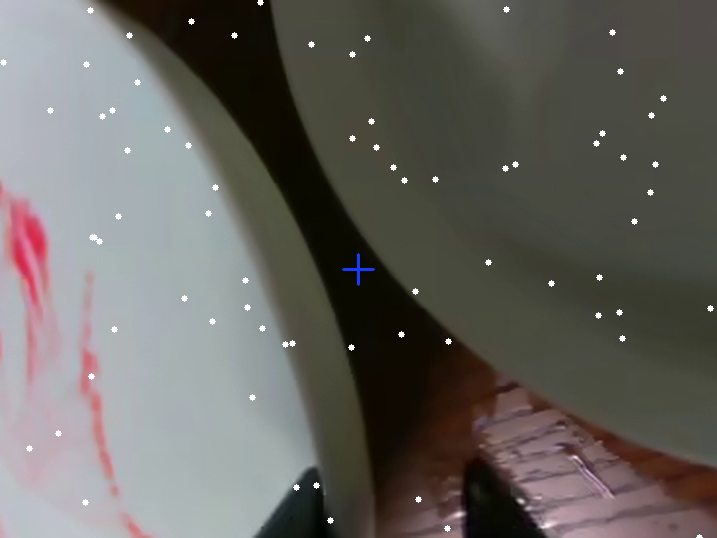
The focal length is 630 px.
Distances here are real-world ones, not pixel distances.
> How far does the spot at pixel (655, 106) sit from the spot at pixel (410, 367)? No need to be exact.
3 inches
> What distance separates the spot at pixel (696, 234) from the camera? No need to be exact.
4 inches
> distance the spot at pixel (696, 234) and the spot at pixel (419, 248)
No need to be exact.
2 inches
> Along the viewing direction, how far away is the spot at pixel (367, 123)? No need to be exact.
5 inches
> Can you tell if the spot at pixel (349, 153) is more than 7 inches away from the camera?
no
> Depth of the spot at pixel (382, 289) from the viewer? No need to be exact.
5 inches
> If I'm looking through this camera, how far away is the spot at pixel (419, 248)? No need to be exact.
5 inches
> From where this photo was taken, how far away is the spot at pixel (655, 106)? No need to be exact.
4 inches
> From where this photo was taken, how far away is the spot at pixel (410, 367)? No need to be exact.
5 inches
